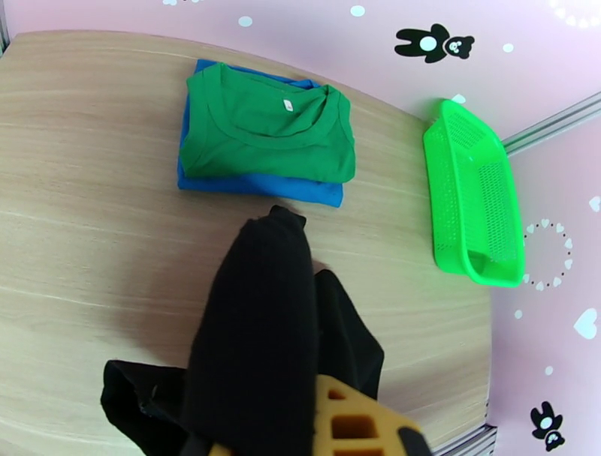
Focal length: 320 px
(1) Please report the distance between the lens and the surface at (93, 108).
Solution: 13.1 in
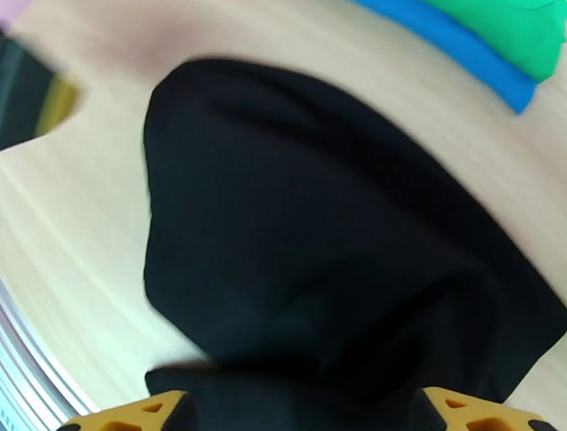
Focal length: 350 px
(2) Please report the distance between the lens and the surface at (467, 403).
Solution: 2.8 in
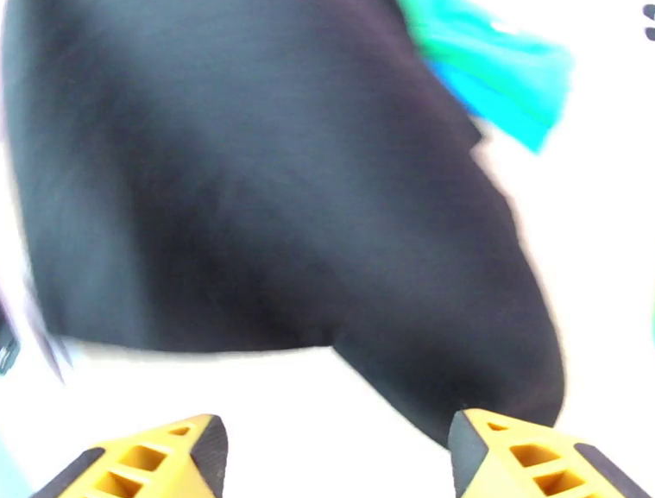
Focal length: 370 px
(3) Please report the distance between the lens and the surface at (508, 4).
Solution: 15.6 in
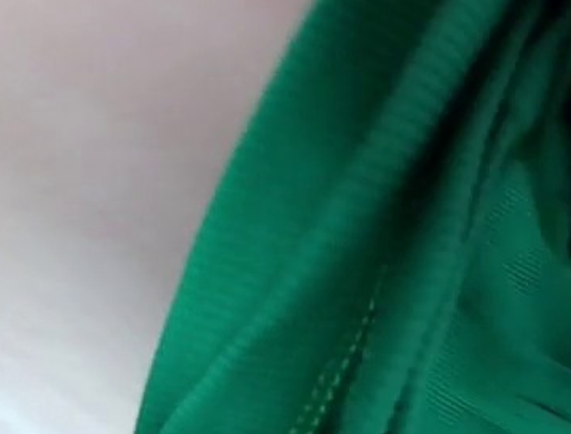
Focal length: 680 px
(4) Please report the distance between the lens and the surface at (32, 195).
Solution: 6.4 in
